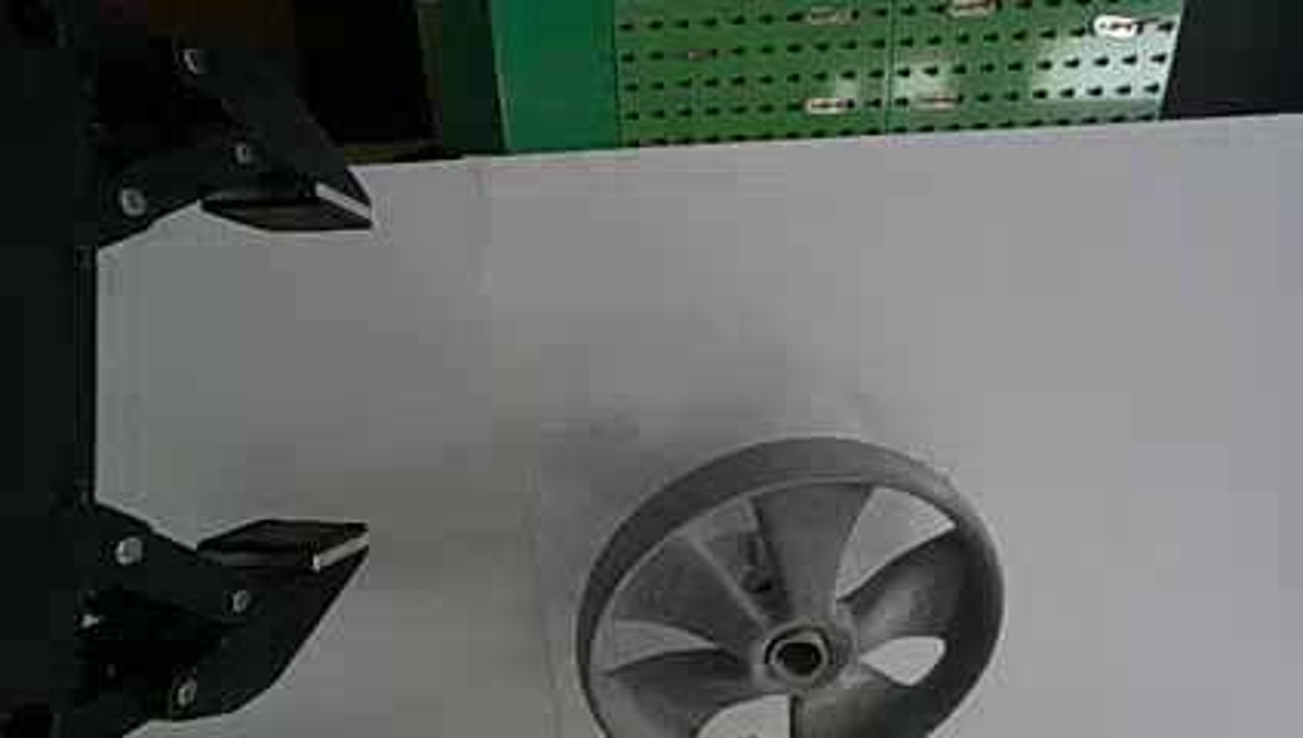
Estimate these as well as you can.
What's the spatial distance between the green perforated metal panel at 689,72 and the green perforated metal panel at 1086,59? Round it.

Estimated: 45 centimetres.

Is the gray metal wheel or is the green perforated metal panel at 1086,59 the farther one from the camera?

The green perforated metal panel lies farther out.

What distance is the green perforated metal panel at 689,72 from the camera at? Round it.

The green perforated metal panel at 689,72 sits about 77 centimetres away.

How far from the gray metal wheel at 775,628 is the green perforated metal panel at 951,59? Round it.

~67 centimetres

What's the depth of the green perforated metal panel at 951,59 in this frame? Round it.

I'd estimate 75 centimetres.

